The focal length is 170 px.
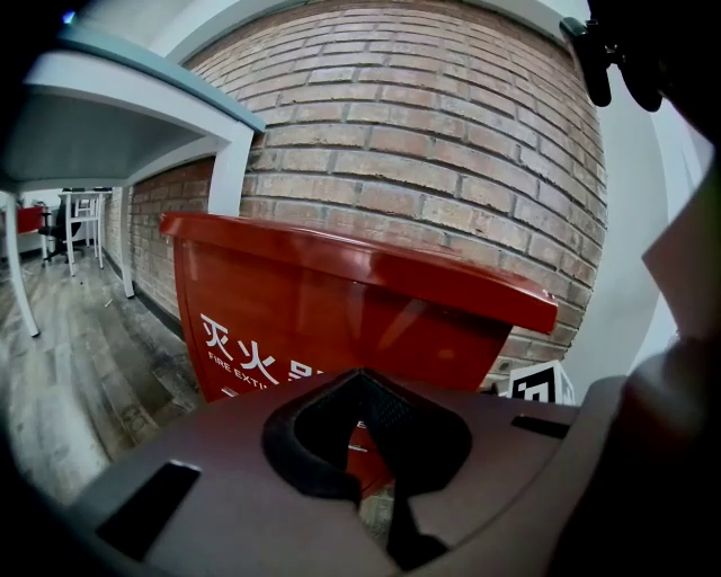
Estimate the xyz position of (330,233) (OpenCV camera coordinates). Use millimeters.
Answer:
(-17, -29, 91)

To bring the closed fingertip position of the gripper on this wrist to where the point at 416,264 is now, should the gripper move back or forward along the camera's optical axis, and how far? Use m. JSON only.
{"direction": "back", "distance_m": 0.029}

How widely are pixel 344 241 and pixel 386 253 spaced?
23 mm

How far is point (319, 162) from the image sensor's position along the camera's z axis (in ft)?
0.964

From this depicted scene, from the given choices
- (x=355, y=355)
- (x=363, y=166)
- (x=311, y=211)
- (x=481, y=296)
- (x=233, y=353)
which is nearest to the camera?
(x=481, y=296)

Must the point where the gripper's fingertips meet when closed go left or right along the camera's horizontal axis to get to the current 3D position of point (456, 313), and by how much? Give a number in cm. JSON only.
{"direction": "right", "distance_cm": 4.9}

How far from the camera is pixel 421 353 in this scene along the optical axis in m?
0.104

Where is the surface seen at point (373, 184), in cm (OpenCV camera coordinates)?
(2.3, -19.3, 29.1)

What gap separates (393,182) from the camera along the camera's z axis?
0.933ft

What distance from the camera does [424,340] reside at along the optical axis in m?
0.101

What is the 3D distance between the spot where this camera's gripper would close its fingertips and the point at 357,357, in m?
0.012

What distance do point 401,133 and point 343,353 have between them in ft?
1.245

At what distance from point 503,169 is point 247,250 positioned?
0.434 meters

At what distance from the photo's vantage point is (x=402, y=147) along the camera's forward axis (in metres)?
0.263

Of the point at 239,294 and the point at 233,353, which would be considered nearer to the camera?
the point at 239,294

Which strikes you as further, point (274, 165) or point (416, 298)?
point (274, 165)

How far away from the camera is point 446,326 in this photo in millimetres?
96

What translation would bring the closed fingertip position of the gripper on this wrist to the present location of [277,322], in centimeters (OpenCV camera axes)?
(-6.9, -2.7, 0.6)

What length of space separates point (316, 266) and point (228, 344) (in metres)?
0.135

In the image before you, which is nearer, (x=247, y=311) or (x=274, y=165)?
(x=247, y=311)

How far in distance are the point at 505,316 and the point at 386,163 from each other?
31.9 cm

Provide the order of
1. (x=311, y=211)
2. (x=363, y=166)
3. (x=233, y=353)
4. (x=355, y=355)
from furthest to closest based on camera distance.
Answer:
(x=311, y=211), (x=363, y=166), (x=233, y=353), (x=355, y=355)

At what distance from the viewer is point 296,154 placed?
295mm

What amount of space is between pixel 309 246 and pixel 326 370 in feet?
0.297

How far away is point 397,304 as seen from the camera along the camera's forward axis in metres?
0.097

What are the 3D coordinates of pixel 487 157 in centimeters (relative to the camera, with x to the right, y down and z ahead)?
(24.5, -25.3, 23.8)

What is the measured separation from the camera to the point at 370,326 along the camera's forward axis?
4.08 inches
